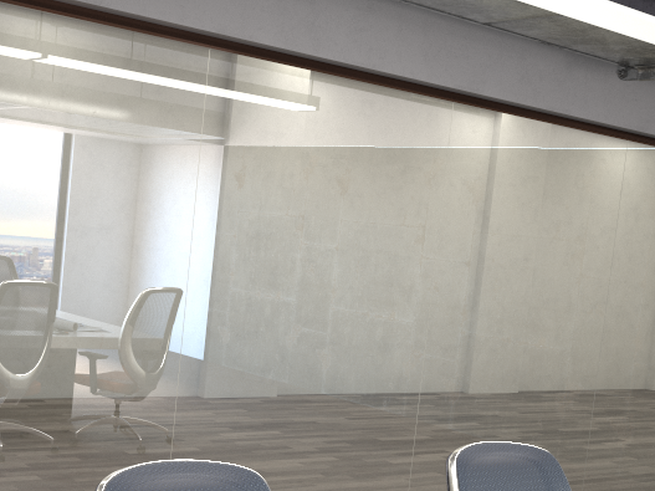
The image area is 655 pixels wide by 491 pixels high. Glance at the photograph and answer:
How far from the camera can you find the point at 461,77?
574 centimetres

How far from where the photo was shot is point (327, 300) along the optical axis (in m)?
5.43

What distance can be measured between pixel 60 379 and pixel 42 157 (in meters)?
0.92

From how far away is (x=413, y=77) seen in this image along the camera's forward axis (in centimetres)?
551

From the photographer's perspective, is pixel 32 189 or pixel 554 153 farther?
pixel 554 153

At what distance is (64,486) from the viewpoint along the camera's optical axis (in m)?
4.56

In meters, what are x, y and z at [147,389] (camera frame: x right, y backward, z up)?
(-0.79, -4.79, -0.63)

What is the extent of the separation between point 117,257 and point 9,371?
66 cm

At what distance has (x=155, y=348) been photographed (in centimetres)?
481

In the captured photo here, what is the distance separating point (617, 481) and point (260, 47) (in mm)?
3895

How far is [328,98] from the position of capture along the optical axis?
17.5 ft

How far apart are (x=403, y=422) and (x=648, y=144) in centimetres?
253

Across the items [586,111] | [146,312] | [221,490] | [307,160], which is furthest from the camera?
[586,111]

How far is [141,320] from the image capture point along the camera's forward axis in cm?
475

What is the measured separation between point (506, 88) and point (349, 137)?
1027mm

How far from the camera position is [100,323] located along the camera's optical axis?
4.62 metres

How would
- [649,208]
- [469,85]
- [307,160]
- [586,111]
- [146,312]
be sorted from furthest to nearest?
[649,208], [586,111], [469,85], [307,160], [146,312]

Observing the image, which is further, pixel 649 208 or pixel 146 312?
pixel 649 208

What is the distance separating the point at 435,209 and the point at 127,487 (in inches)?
158

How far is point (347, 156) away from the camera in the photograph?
544 centimetres

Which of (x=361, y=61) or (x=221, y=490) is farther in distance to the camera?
(x=361, y=61)

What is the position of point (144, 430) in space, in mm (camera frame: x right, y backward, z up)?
(-808, -4798, -818)

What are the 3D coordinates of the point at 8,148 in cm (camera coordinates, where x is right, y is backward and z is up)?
(-125, -430, 38)
